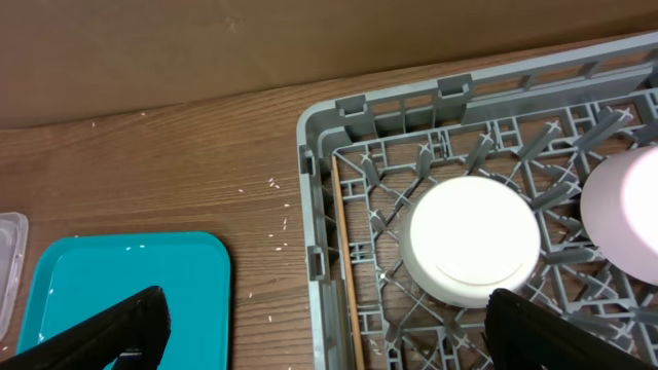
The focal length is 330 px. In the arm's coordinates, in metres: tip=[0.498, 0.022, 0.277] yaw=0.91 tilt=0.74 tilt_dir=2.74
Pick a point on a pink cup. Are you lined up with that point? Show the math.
Pink cup: at (620, 190)
Spot straight below the gripper: (385, 287)
Offset right in the picture ≈ 0.186 m
Offset up in the picture ≈ 0.074 m
Picture right, in the arm's axes = (cos(yaw), sin(yaw)) = (cos(0.91), sin(0.91)) = (0.614, 0.790)
Picture up, in the arm's axes = (-sin(yaw), cos(yaw)) = (-0.790, 0.614)
Move = offset right · picture right + offset up · picture up = 0.186 · (0.614, 0.790) + 0.074 · (-0.790, 0.614) = (0.056, 0.192) m
Goal = tip + move = (0.498, 0.022) + (0.056, 0.192) = (0.554, 0.214) m
Distance to move = √(0.056² + 0.192²) = 0.200 m
Lined up (within 0.02 m)? 0.200 ≥ 0.02, so no
